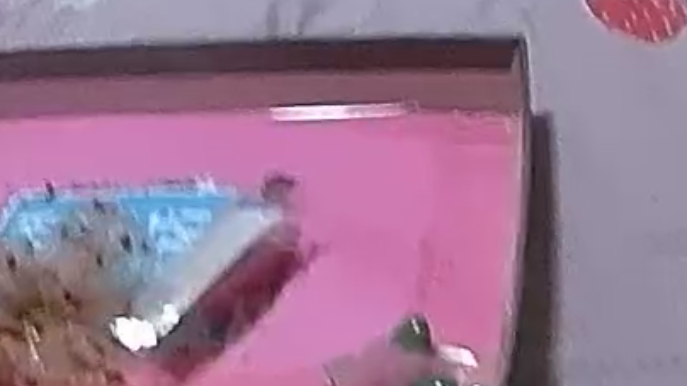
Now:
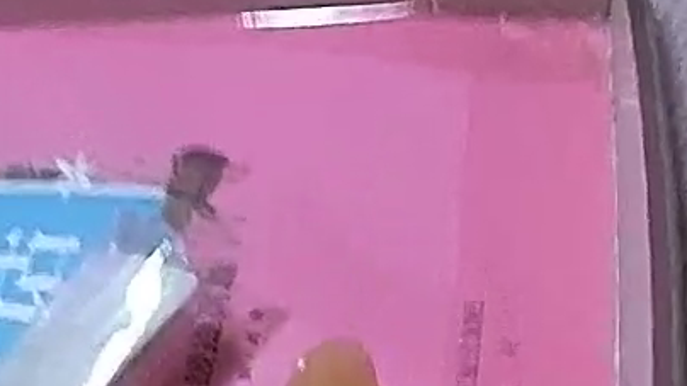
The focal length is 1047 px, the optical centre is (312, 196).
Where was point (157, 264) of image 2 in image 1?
[262, 211]
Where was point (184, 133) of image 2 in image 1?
[270, 167]
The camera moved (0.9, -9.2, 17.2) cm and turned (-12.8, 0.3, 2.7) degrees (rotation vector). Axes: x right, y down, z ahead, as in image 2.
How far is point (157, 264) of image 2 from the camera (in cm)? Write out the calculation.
In image 1: (262, 211)
Lens distortion: small
With the camera's turn undone = (262, 211) rotated by (12.8, -0.3, -2.7) degrees = (250, -24)
Disparity in y = -24 - 264 = -288 px
Pixels from centre = -24 - 196 = -220 px
Depth = (focal length · move down - pixels from centre · move ahead) / disparity = (1047 · (-9.2) - (-220) · 17.2) / (-288) = (-9632.4 - (-3784)) / (-288) = -5848.4 / (-288) = 20.3 cm
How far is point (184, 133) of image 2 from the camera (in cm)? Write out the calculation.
In image 1: (270, 167)
Lens distortion: small
With the camera's turn undone = (270, 167) rotated by (12.8, -0.3, -2.7) degrees = (256, -70)
Disparity in y = -70 - 133 = -203 px
Pixels from centre = -70 - 196 = -266 px
Depth = (focal length · move down - pixels from centre · move ahead) / disparity = (1047 · (-9.2) - (-266) · 17.2) / (-203) = (-9632.4 - (-4575.2)) / (-203) = -5057.2 / (-203) = 24.9 cm
